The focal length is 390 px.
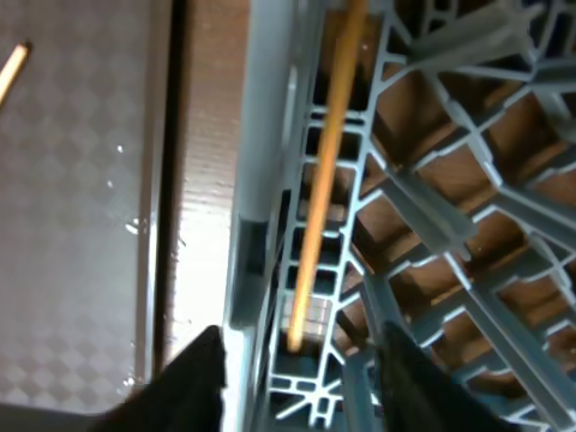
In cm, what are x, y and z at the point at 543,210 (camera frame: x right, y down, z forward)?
(9.6, -0.2, 14.5)

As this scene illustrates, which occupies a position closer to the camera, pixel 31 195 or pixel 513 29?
pixel 513 29

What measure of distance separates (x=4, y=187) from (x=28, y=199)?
13 mm

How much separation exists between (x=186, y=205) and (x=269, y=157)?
11.6cm

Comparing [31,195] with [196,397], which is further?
[31,195]

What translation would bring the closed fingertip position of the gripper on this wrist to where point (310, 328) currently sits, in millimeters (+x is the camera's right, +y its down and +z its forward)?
(11, 27, 119)

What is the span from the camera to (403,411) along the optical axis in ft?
0.25

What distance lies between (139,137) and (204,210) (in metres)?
0.05

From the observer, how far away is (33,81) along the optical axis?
0.607ft

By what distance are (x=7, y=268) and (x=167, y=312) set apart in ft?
0.30

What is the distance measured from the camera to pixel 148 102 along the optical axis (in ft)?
0.61

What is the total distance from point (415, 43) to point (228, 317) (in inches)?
4.99

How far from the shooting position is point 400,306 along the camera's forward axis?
0.693 ft

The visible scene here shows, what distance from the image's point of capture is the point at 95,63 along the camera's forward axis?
0.594 feet

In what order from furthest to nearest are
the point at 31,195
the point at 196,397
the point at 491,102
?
the point at 31,195, the point at 491,102, the point at 196,397

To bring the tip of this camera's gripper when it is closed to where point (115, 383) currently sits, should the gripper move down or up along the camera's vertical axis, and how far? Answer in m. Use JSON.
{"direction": "down", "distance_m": 0.066}

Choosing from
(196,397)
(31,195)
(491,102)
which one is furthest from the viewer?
(31,195)

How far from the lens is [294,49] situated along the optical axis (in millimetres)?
93

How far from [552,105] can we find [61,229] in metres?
0.24

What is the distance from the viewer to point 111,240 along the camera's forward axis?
0.21 meters

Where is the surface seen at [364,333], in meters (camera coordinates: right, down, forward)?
(0.043, 0.065, 0.217)

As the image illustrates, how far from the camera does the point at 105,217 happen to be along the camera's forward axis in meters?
0.20

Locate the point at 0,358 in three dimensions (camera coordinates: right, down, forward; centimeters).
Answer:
(-17.1, 8.5, 23.3)

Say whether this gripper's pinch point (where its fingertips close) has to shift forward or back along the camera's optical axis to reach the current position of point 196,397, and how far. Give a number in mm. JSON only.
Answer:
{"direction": "back", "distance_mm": 24}

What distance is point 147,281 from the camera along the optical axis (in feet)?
0.70

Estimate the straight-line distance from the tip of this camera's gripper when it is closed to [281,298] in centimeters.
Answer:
10.4
